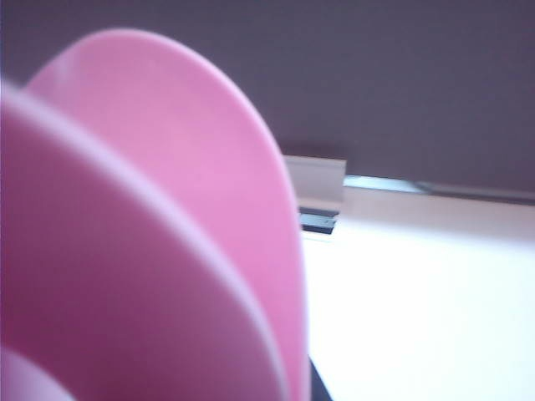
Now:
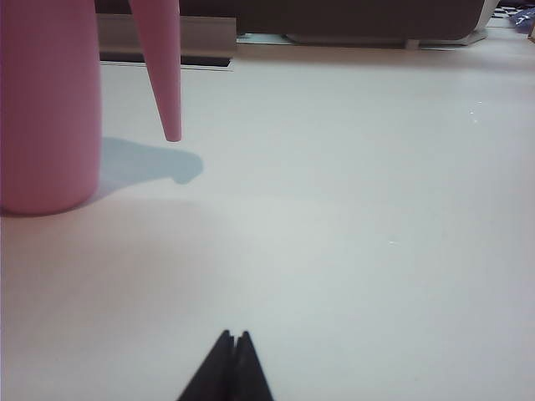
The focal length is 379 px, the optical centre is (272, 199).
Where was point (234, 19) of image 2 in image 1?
[343, 162]
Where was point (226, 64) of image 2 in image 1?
[331, 230]
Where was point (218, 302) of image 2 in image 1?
out of view
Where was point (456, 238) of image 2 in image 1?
out of view
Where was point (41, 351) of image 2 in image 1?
out of view
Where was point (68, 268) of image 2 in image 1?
out of view
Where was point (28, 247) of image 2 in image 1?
out of view
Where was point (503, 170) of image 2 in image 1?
out of view
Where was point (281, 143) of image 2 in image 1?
out of view
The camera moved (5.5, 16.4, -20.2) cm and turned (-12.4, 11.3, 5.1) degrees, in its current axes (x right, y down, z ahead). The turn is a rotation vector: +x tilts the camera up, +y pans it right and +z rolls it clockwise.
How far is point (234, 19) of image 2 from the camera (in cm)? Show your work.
In image 1: (343, 162)
Lens distortion: small
With the camera's turn undone = (343, 162) rotated by (12.4, -11.3, -5.1) degrees = (261, 74)
Disparity in y = 74 - 19 = 55 px
Pixels from centre = 74 - 199 = -125 px
Depth = (focal length * move down - pixels from centre * move ahead) / disparity = (379 * 16.4 - (-125) * (-20.2)) / 55 = (6215.6 - 2525) / 55 = 3690.6 / 55 = 67.1 cm
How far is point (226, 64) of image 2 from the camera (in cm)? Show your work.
In image 1: (331, 230)
Lens distortion: small
With the camera's turn undone = (331, 230) rotated by (12.4, -11.3, -5.1) degrees = (255, 146)
Disparity in y = 146 - 64 = 82 px
Pixels from centre = 146 - 199 = -53 px
Depth = (focal length * move down - pixels from centre * move ahead) / disparity = (379 * 16.4 - (-53) * (-20.2)) / 82 = (6215.6 - 1070.6) / 82 = 5145 / 82 = 62.7 cm
